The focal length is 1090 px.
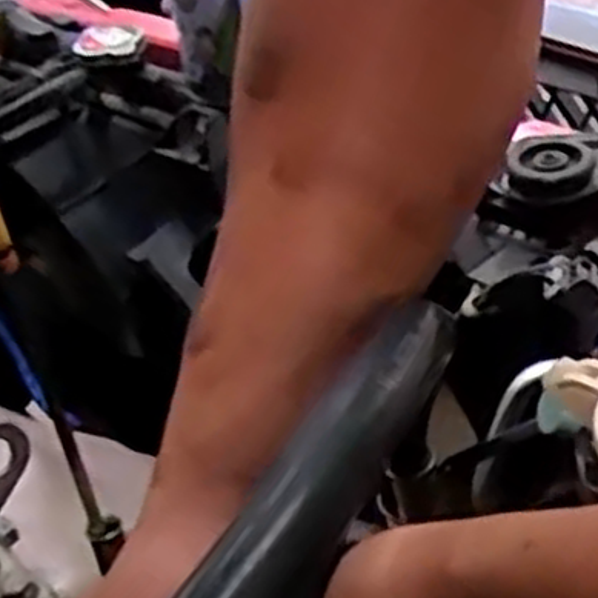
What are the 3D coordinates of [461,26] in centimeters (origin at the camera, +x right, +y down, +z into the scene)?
(5.3, -8.7, 35.8)

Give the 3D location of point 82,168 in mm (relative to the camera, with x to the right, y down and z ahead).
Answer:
(-141, -85, 759)

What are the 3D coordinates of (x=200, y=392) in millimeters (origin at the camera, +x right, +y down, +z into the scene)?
(-31, 31, 358)

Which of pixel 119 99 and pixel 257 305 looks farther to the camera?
pixel 119 99

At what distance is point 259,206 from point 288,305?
0.03 metres

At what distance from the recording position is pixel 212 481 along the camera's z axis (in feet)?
1.16

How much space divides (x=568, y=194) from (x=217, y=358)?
22.4 cm

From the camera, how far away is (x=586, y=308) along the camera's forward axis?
483mm

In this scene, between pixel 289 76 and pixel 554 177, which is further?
pixel 554 177

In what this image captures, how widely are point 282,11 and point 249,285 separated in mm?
87

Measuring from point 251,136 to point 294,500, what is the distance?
142 millimetres

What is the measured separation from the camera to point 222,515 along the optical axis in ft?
1.15

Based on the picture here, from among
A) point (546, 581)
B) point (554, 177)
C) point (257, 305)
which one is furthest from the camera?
point (554, 177)

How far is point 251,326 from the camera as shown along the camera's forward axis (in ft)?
1.14

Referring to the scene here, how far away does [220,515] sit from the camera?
1.154 ft

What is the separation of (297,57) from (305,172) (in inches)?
1.43

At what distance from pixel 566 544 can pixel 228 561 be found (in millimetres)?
78

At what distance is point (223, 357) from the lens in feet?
1.16

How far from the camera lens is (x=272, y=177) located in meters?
0.35

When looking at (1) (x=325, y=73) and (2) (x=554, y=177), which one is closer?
(1) (x=325, y=73)

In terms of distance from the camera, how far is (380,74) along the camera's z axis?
1.163 ft

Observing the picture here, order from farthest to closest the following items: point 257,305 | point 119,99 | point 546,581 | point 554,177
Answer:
point 119,99 → point 554,177 → point 257,305 → point 546,581

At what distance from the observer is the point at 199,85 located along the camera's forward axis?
0.66m
